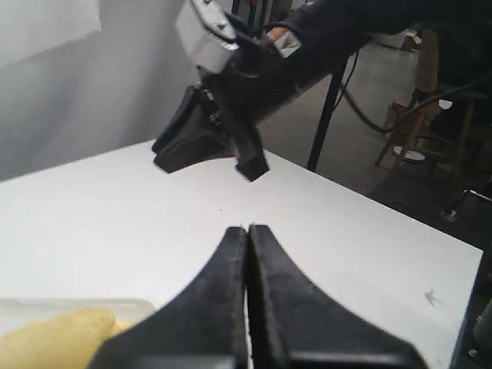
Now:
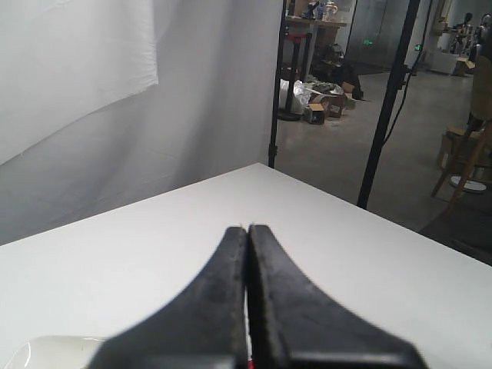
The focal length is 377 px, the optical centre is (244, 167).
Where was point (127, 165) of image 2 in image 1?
[68, 119]
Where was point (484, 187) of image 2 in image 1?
[423, 157]
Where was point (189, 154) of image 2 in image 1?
[138, 111]
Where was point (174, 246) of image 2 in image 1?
[120, 203]
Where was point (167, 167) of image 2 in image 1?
[113, 123]
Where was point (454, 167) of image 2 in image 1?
[397, 138]
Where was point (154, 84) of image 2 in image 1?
[97, 31]
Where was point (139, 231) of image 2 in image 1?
[82, 187]
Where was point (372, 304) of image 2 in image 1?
[319, 258]
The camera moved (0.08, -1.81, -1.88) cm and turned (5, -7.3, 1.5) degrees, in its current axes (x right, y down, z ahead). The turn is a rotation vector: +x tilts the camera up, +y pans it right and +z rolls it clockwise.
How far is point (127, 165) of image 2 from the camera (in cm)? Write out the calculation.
Match in image 1: (68, 119)
Lens distortion: small
Corrected for the turn = (68, 119) rotated by (-5, 7.3, -1.5) degrees = (124, 157)
Shift in y = 157 - 165 = -8 px, too small to triangulate
Depth by eye ~ 98.3 cm
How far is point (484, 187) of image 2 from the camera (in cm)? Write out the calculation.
Match in image 1: (423, 157)
Lens distortion: small
Corrected for the turn = (423, 157) rotated by (-5, 7.3, -1.5) degrees = (486, 185)
Shift in x = 486 - 484 = 2 px, too small to triangulate
Depth by eye ~ 270.8 cm
